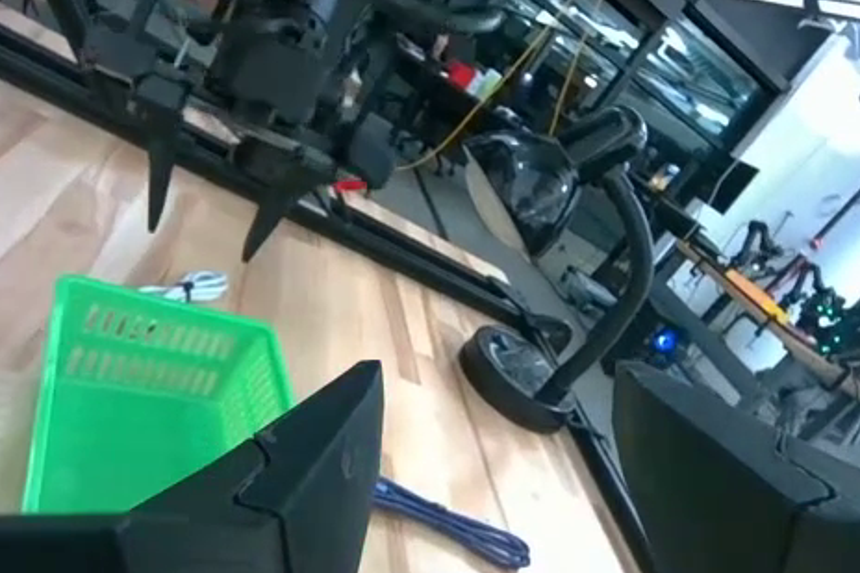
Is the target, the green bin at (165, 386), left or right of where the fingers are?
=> Left, judging by the image.
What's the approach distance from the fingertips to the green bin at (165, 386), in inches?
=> Still 7.8 in.
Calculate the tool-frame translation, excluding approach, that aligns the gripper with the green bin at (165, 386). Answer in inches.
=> Move 6.8 in to the left and 4.5 in down.
